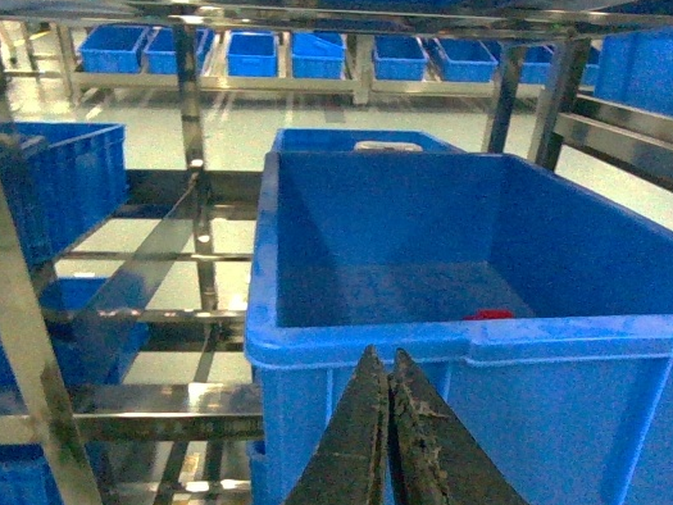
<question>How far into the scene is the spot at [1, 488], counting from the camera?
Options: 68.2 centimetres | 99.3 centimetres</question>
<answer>68.2 centimetres</answer>
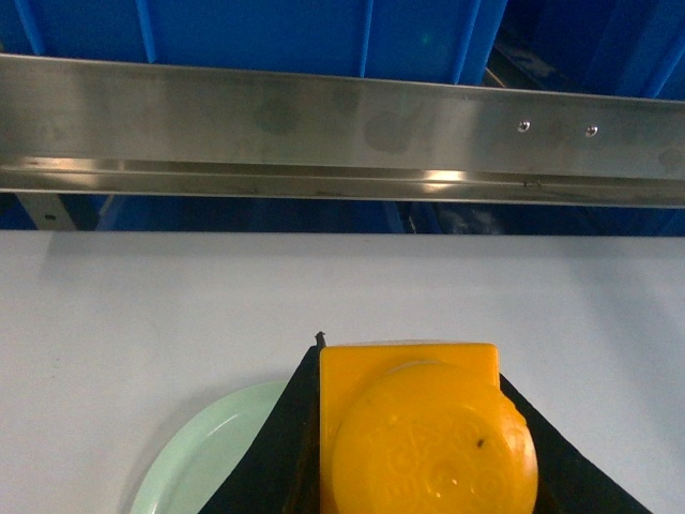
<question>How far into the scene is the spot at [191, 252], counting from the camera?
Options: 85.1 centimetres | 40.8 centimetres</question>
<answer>40.8 centimetres</answer>
